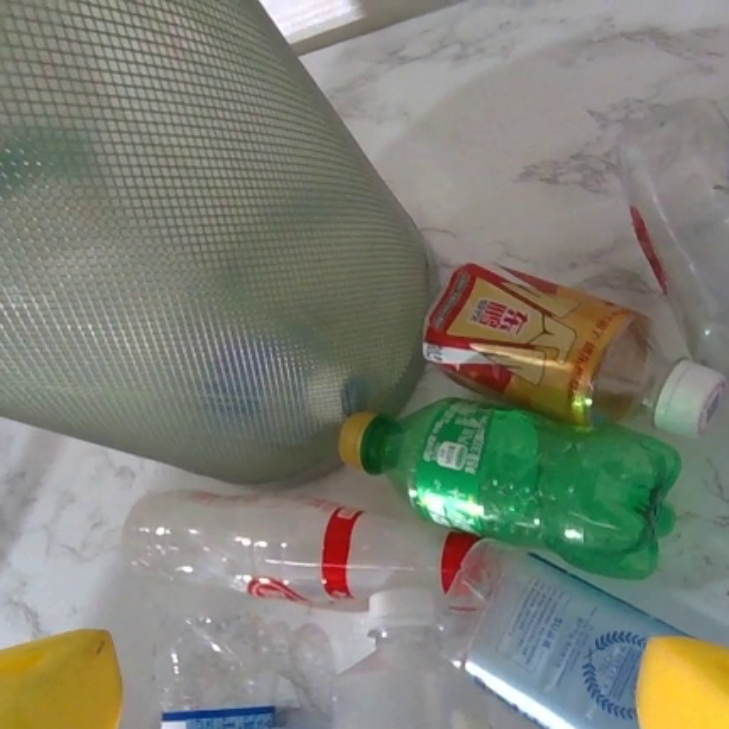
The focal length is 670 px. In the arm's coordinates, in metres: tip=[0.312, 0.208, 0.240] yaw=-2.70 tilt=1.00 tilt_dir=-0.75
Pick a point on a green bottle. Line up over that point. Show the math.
Green bottle: pixel (545, 482)
Where the gripper would land: (665, 717)
Offset right in the picture ~ -0.022 m
Offset up in the picture ~ 0.087 m
Picture right, in the arm's axes = (cos(yaw), sin(yaw)) = (cos(-2.70), sin(-2.70)) = (-0.904, -0.427)
Picture up, in the arm's axes = (-sin(yaw), cos(yaw)) = (0.427, -0.904)
Move = offset right * picture right + offset up * picture up = -0.022 * (-0.904, -0.427) + 0.087 * (0.427, -0.904) = (0.057, -0.069) m
Goal = tip + move = (0.312, 0.208) + (0.057, -0.069) = (0.369, 0.139) m
Length of the move = sqrt(0.057**2 + (-0.069)**2) = 0.089 m
Already lined up (within 0.02 m)? 0.089 >= 0.02, so no
